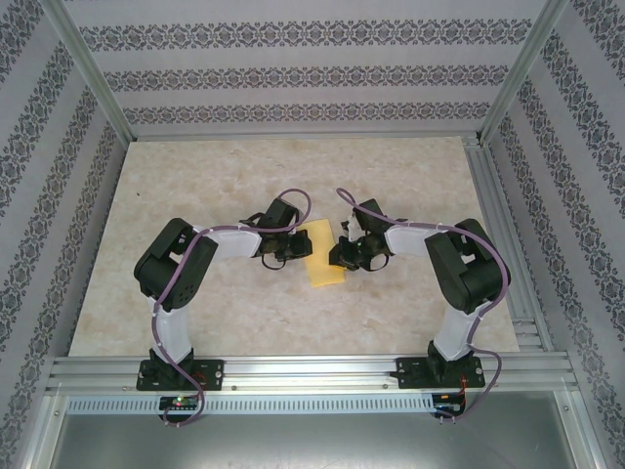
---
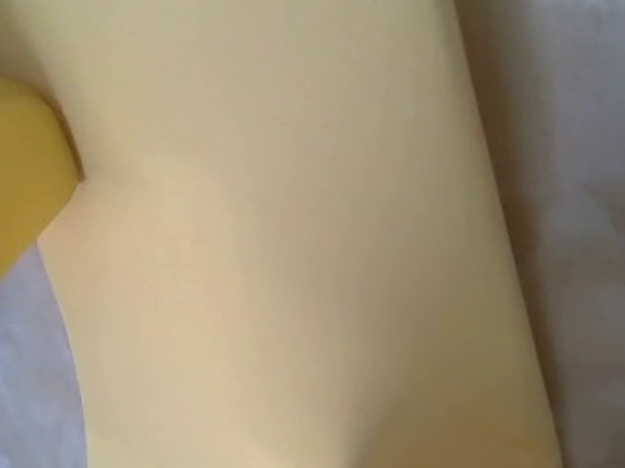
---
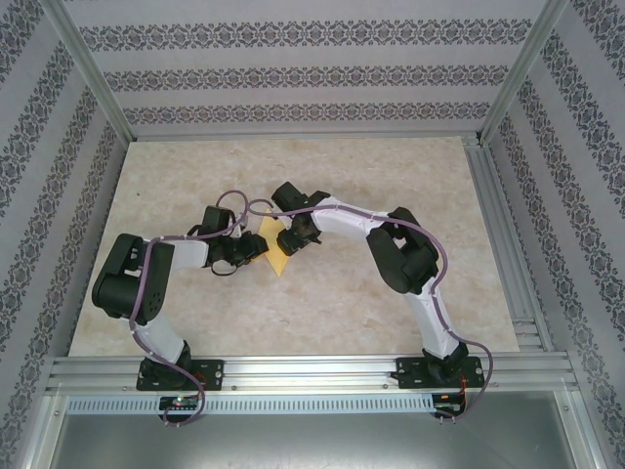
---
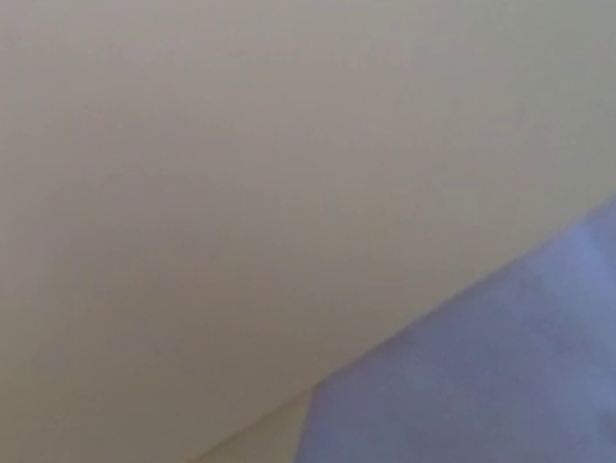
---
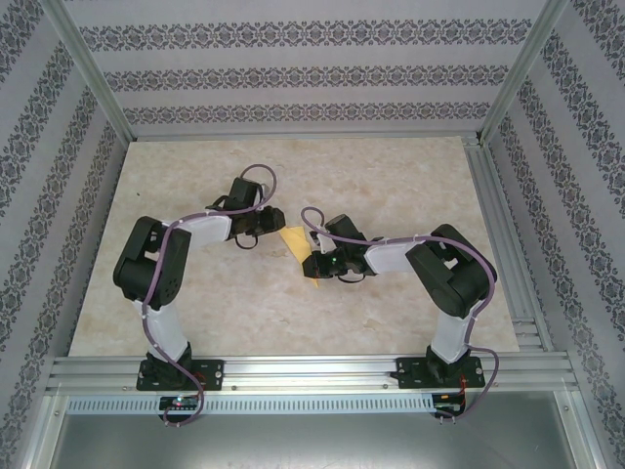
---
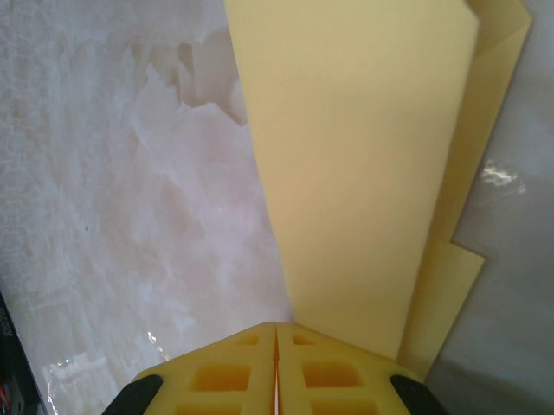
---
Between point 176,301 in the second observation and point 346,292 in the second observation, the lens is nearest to point 346,292 in the second observation.
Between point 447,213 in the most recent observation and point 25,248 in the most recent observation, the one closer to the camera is point 447,213 in the most recent observation.
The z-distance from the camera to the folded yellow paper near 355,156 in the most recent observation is 7.2 centimeters.
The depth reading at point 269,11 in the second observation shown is 7.5 centimeters.
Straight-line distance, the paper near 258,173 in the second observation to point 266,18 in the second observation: 1.7 centimeters.
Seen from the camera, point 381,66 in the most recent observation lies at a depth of 6.5 centimeters.
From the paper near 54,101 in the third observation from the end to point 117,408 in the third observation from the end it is 3.0 centimeters.
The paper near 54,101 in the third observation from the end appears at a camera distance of 8.3 centimeters.
